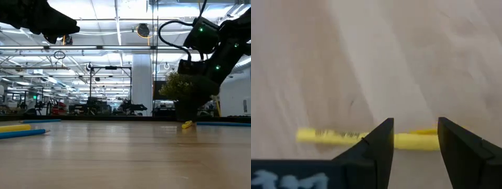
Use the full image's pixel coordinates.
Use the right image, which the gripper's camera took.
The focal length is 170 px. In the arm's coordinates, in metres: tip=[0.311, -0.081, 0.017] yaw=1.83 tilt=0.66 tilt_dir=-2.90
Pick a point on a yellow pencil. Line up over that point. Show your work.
Yellow pencil: pixel (330, 137)
Where the gripper would land: (412, 128)
Offset right in the picture: about -0.062 m
Offset up in the picture: about -0.008 m
Picture right, in the arm's axes = (cos(yaw), sin(yaw)) = (cos(1.83), sin(1.83)) = (-0.256, 0.967)
Picture up, in the arm's axes = (-sin(yaw), cos(yaw)) = (-0.967, -0.256)
Move = offset right * picture right + offset up * picture up = -0.062 * (-0.256, 0.967) + (-0.008) * (-0.967, -0.256) = (0.024, -0.058) m
Target = tip + move = (0.311, -0.081) + (0.024, -0.058) = (0.335, -0.139) m
Distance to move = sqrt(0.024^2 + (-0.058)^2) = 0.063 m
Lined up before the move (within 0.02 m)? 0.063 >= 0.02, so no
